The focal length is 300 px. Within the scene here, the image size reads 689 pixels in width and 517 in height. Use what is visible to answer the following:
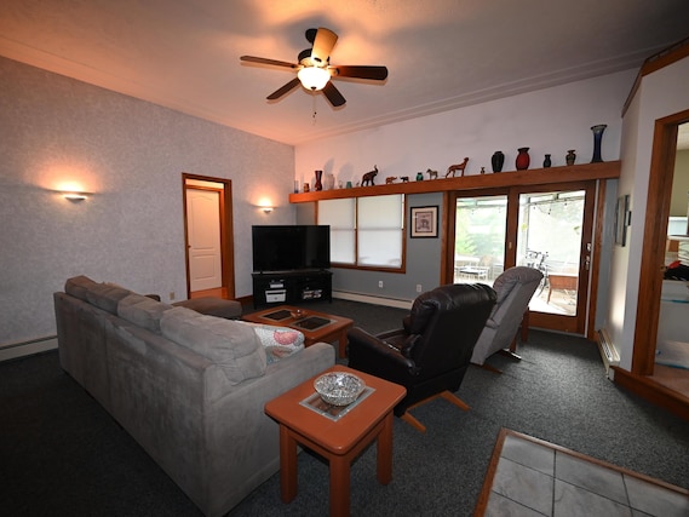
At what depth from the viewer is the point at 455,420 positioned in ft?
7.53

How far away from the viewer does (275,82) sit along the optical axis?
12.2 feet

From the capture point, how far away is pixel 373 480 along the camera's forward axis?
5.64 feet

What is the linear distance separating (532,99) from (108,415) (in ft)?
18.9

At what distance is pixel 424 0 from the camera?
96.2 inches

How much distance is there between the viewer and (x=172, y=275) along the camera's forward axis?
14.6 feet

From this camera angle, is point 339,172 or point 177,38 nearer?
point 177,38

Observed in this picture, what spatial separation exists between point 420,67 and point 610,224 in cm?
295

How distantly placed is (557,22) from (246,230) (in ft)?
16.0

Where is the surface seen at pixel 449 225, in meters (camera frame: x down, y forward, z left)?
(-0.52, 4.90, -1.64)

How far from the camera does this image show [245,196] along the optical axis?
18.0ft

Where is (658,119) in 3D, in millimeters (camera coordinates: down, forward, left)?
(-1123, 2592, -2514)

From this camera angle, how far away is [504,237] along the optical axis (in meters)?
4.52

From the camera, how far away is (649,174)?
2653mm

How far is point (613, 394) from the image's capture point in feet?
8.83

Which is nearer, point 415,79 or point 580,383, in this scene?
point 580,383

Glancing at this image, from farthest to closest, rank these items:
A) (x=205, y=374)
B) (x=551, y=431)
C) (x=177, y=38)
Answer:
(x=177, y=38) → (x=551, y=431) → (x=205, y=374)

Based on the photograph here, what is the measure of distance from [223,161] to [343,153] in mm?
2234

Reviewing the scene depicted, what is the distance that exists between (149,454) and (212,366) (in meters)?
0.97

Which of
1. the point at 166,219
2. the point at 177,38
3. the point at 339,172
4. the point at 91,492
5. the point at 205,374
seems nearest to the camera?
the point at 205,374

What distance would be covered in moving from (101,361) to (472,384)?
303 centimetres

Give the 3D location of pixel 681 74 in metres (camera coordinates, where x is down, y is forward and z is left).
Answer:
(-1.38, 2.42, -2.51)

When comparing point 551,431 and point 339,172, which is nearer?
point 551,431
